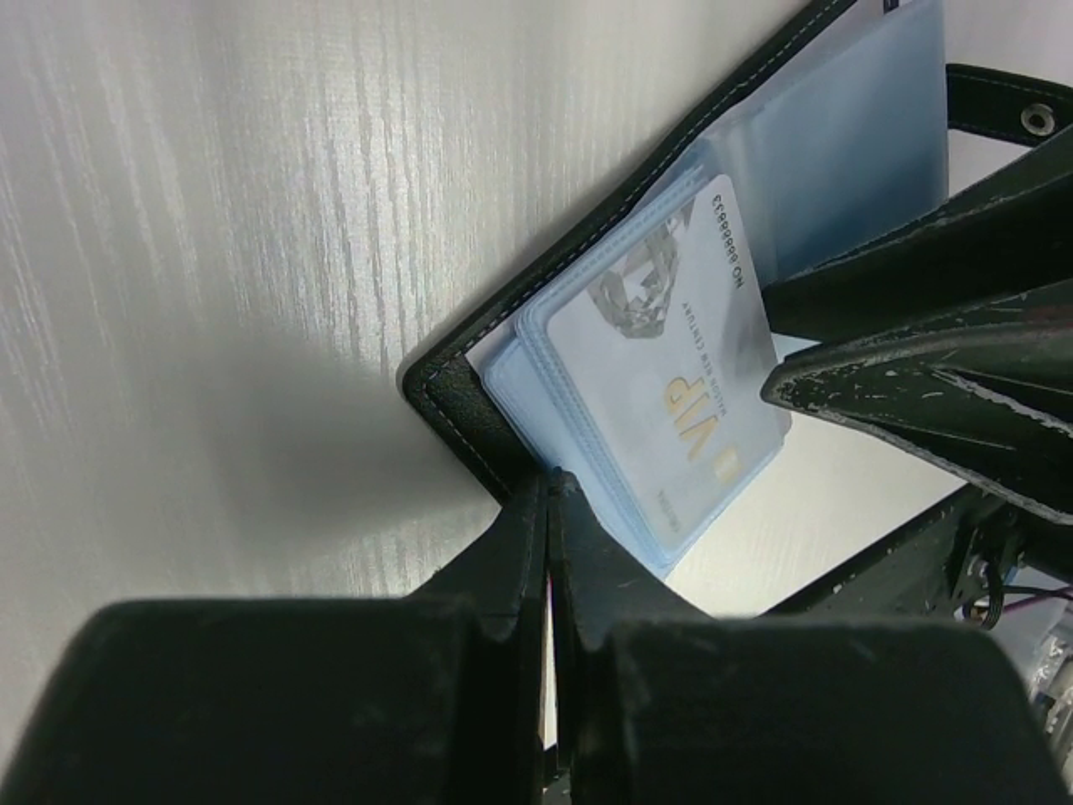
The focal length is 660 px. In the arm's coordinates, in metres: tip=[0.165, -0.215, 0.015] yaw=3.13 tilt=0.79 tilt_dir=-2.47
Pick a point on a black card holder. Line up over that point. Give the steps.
Black card holder: at (1008, 108)
Where the gripper would land: (532, 477)
Error right in the picture: about 0.140 m
Error up in the picture: about 0.081 m
Picture right, in the arm's axes = (cos(yaw), sin(yaw)) = (cos(3.13), sin(3.13)) = (-1.000, 0.012)
Picture up, in the arm's axes = (-sin(yaw), cos(yaw)) = (-0.012, -1.000)
Move = error right * picture right + error up * picture up = 0.140 * (-1.000, 0.012) + 0.081 * (-0.012, -1.000) = (-0.141, -0.079) m
Goal = tip + move = (0.165, -0.215) + (-0.141, -0.079) = (0.024, -0.294) m
Length of the move = sqrt((-0.141)^2 + (-0.079)^2) = 0.162 m
Already lined up (within 0.02 m)? 0.162 >= 0.02, so no
